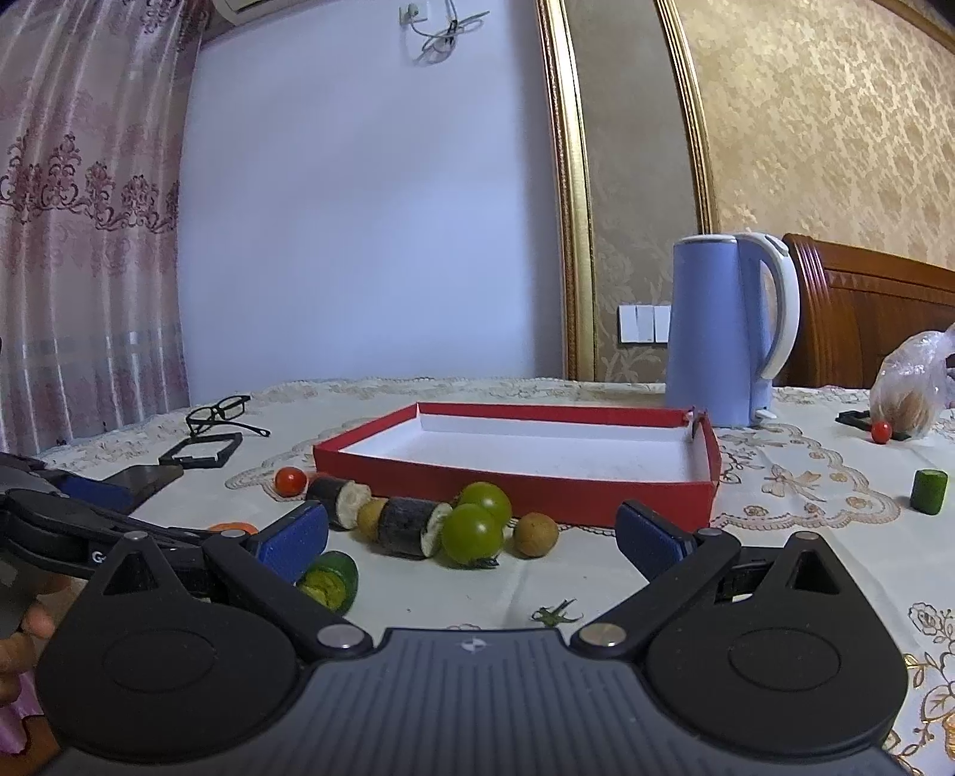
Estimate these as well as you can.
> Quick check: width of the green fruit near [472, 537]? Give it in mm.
34 mm
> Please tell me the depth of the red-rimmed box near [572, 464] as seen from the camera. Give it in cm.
Looks like 38.7 cm.
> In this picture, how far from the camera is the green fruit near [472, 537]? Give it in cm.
Looks like 23.2 cm.
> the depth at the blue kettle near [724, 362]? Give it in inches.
18.2 in from the camera.
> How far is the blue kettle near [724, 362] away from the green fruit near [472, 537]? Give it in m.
It's about 0.390 m.
